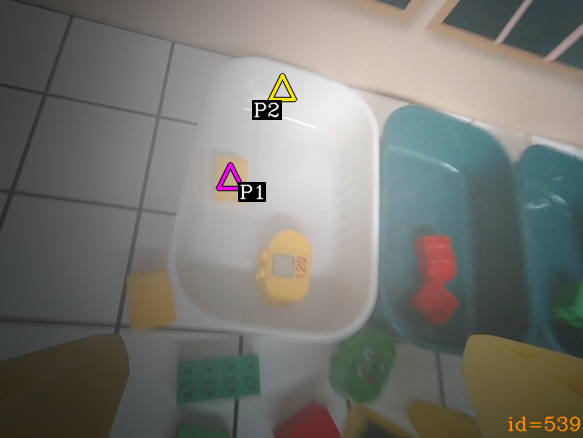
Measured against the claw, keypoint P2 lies left.
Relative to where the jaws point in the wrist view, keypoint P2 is 3 cm up.
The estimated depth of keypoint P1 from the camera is 34 cm.
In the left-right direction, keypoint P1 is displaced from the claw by 6 cm left.
